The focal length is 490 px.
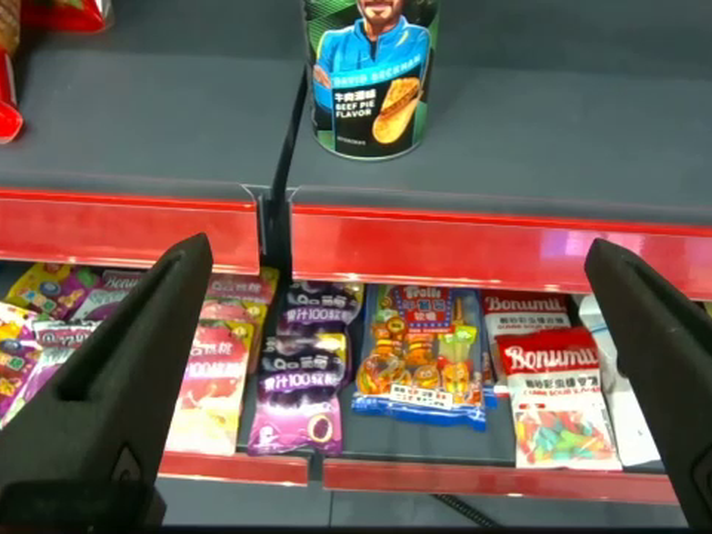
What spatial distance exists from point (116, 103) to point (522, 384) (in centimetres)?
51.3

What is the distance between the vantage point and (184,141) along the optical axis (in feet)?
0.906

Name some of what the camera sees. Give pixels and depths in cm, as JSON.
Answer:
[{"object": "red edge strip", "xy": [515, 245], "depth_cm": 24.3}]

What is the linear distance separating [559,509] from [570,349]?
0.428 meters

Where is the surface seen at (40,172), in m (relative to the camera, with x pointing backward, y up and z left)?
(-0.262, 0.050, 0.169)

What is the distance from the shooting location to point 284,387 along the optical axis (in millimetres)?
596

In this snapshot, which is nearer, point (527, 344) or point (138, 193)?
point (138, 193)

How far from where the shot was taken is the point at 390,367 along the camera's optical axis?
596 millimetres

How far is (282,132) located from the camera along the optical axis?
281 millimetres

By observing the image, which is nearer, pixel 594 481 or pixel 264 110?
pixel 264 110

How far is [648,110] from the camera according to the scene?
11.97 inches

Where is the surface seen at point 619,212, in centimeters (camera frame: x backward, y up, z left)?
(-24.2, 2.7, -13.3)

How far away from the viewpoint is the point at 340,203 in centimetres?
24.6

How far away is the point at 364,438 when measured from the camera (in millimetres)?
569

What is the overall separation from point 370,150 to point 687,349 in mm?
196

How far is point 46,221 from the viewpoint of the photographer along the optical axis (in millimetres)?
262

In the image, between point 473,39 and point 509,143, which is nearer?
point 509,143

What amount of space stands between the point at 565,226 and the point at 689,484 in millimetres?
172
